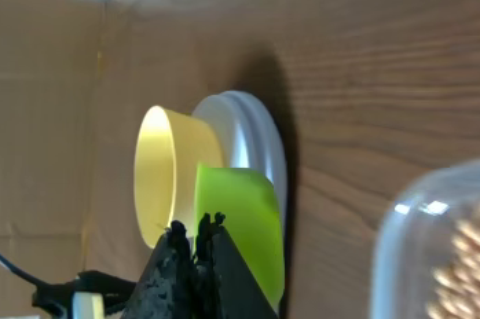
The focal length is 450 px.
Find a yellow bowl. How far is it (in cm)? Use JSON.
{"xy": [178, 143], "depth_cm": 33.7}
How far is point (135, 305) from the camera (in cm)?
6.9
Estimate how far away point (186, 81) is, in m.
0.559
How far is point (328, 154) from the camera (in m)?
0.299
